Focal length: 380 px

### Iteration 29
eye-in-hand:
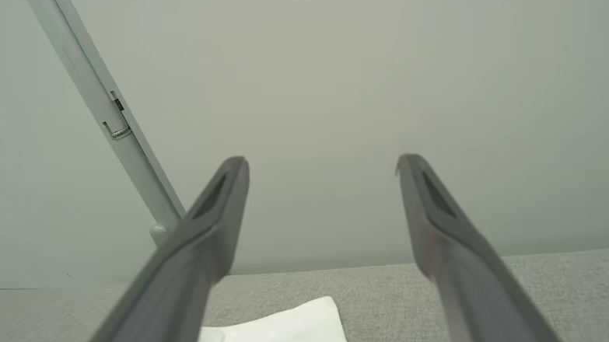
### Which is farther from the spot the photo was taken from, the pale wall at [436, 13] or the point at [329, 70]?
The point at [329, 70].

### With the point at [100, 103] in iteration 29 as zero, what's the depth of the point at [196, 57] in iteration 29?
Approximately -0.084 metres.


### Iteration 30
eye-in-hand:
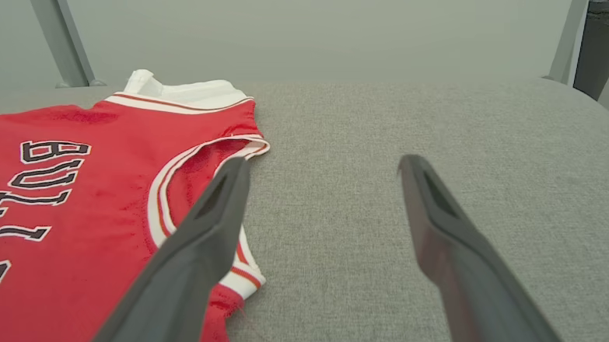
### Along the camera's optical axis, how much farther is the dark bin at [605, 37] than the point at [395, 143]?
Approximately 0.677 metres.

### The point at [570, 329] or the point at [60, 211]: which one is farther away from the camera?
The point at [60, 211].

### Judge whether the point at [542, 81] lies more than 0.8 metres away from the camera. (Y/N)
N.


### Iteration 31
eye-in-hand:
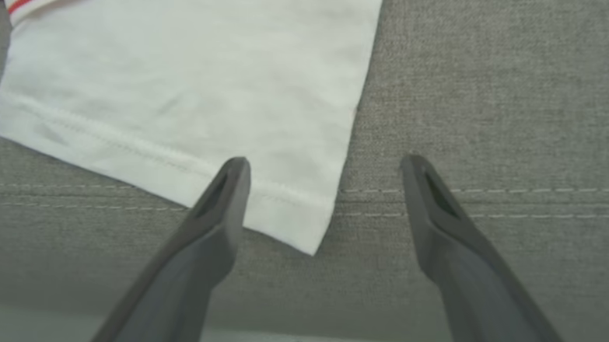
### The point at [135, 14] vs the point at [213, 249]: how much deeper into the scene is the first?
Approximately 0.058 metres.

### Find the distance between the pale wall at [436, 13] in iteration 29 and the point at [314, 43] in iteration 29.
Approximately 0.139 metres.

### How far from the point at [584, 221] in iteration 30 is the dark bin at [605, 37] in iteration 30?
Approximately 1.064 metres.


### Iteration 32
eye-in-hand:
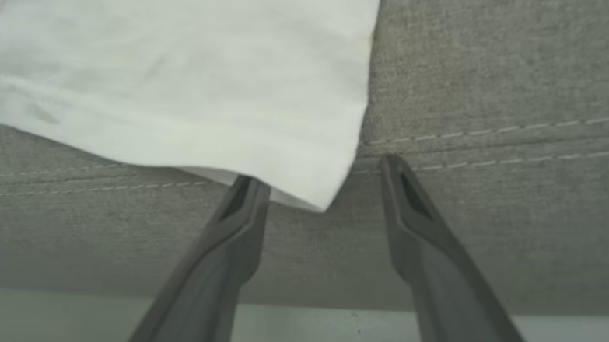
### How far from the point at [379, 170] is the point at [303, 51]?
Approximately 0.037 metres.

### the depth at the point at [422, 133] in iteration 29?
Approximately 0.466 metres.

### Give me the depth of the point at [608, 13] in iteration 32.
Approximately 0.079 metres.

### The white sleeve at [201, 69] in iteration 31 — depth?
Approximately 0.132 metres.

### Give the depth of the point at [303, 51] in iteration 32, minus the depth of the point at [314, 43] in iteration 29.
-0.343 metres.

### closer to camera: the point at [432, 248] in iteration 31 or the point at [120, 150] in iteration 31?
The point at [432, 248] in iteration 31.

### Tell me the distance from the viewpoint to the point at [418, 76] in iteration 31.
Approximately 0.119 metres.

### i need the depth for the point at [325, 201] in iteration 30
Approximately 0.270 metres.

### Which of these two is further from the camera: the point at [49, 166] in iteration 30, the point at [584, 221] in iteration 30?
The point at [49, 166] in iteration 30.

